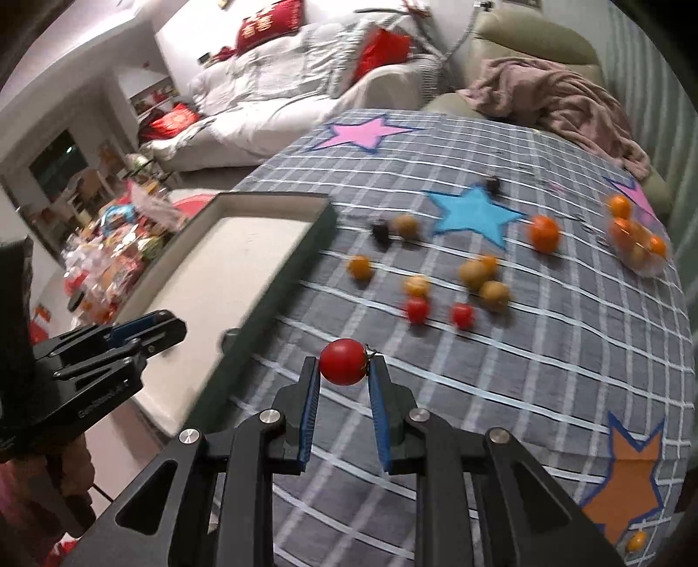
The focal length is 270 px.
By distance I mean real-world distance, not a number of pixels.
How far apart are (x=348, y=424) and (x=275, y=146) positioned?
1.409 meters

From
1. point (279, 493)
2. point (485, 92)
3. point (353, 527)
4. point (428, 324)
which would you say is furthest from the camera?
point (485, 92)

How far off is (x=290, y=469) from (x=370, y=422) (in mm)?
123

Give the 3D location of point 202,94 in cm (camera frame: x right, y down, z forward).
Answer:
(-139.2, -202.8, 181.9)

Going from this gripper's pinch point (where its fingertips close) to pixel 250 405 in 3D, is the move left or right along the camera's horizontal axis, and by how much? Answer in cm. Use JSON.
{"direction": "left", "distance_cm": 7.6}

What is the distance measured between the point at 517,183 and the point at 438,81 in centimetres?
104.0

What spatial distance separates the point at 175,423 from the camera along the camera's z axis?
19.4 cm

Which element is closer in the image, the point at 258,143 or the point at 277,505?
the point at 277,505

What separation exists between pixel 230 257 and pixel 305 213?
10.7 centimetres

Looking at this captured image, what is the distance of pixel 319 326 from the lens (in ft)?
0.756

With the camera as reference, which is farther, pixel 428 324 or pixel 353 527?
pixel 428 324

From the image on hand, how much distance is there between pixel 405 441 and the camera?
67mm

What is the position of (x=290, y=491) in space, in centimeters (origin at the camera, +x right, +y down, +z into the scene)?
(-3.7, 13.7, 15.3)

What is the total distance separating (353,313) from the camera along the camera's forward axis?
231 millimetres

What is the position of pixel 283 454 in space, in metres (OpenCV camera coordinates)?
(-0.016, 0.043, 0.064)

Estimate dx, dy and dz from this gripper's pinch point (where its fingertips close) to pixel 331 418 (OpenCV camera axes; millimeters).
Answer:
(-9, 51, 52)

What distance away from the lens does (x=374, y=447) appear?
0.536 ft

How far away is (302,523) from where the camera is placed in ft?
0.446

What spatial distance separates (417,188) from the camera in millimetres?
319

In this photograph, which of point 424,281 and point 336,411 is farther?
point 424,281

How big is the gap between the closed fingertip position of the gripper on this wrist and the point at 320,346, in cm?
9.2

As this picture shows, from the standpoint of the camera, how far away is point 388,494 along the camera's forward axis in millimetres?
141

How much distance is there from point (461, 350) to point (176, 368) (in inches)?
10.44

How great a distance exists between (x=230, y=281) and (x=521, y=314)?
0.972 feet

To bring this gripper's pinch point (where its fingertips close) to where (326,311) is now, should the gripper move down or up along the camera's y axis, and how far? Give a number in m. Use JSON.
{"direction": "up", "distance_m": 0.025}

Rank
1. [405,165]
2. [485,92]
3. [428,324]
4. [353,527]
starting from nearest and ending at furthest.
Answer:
[353,527]
[428,324]
[405,165]
[485,92]

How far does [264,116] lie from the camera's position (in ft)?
3.795
